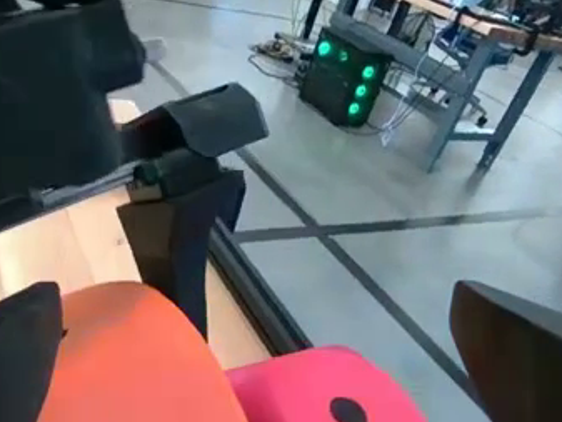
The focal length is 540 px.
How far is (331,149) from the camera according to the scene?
313.7 cm

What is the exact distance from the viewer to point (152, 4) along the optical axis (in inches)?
178.48

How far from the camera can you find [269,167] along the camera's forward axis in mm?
2698

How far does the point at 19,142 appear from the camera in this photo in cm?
10.3

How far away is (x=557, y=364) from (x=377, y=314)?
6.355 ft

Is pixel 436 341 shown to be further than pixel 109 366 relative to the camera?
Yes

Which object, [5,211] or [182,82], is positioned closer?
[5,211]

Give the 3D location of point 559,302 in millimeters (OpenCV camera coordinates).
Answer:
(1166, 389, 2447)

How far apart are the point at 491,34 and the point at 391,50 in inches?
22.74

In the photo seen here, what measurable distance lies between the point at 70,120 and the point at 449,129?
3393 millimetres

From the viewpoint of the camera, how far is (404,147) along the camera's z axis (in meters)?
3.51

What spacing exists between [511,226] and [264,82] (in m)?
1.82

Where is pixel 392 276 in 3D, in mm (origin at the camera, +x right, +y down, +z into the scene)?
(431, 257, 2209)

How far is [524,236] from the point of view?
292.0cm

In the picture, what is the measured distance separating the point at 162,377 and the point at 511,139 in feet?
14.90

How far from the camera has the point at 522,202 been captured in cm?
332.1

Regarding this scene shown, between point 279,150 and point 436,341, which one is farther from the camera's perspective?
point 279,150

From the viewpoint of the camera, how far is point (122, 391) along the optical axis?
0.478 feet

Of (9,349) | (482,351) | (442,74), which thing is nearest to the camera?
(9,349)

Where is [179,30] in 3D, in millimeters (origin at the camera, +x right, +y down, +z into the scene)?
(-795, -1394, 4128)

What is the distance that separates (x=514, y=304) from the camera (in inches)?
3.80

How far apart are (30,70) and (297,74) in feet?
12.95

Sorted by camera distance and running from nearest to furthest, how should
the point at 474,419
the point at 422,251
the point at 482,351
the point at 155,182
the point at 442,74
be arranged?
the point at 482,351, the point at 155,182, the point at 474,419, the point at 422,251, the point at 442,74
